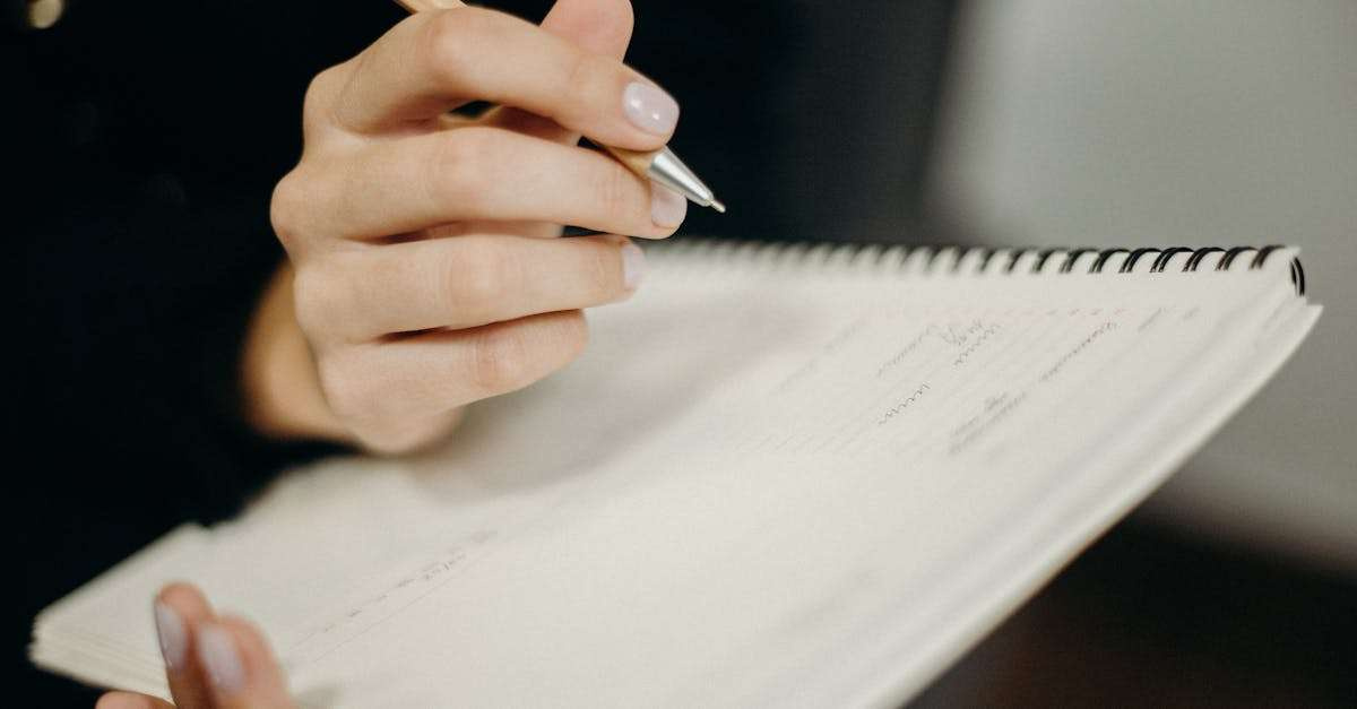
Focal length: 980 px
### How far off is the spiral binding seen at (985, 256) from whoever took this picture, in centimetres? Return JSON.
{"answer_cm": 19.2}

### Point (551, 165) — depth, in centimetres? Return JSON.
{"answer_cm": 16.0}

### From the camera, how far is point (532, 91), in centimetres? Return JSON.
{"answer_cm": 15.6}

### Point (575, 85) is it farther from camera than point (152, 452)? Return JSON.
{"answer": false}

